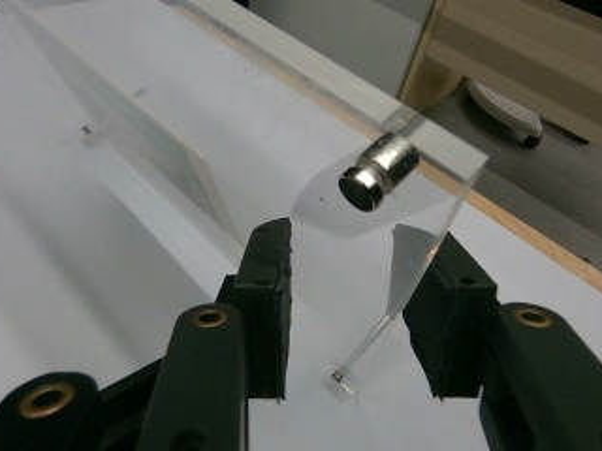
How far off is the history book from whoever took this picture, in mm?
Not in the image
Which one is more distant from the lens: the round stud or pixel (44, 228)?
Pixel (44, 228)
